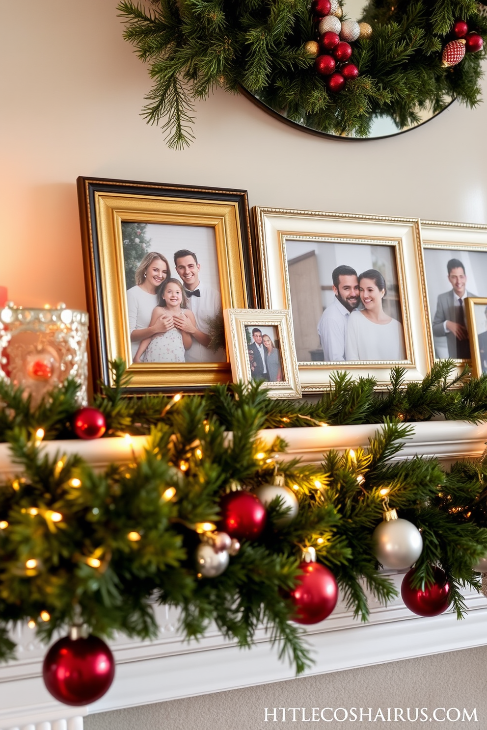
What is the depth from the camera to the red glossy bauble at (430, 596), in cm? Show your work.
Edges: (434, 567), (434, 616)
True size across the view ≈ 6.9 cm
Size in the image = 616 − 567 = 49 px
Focal length ≈ 610 px
Depth = focal length × true size / size in the image = 610 × 6.9 / 49 = 85.9 cm
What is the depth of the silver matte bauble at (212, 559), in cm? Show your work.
Edges: (205, 542), (205, 577)
True size across the view ≈ 3.7 cm
Size in the image = 577 − 542 = 35 px
Depth = focal length × true size / size in the image = 610 × 3.7 / 35 = 64.5 cm
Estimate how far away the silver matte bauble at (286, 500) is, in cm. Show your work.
Edges: (263, 485), (295, 516)
True size across the view ≈ 5.5 cm
Size in the image = √((295 − 263)² + (516 − 485)²) = 45 px
Depth = focal length × true size / size in the image = 610 × 5.5 / 45 = 74.6 cm
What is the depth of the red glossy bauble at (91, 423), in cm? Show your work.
Edges: (73, 423), (106, 423)
True size across the view ≈ 3.8 cm
Size in the image = 106 − 73 = 33 px
Depth = focal length × true size / size in the image = 610 × 3.8 / 33 = 70.2 cm
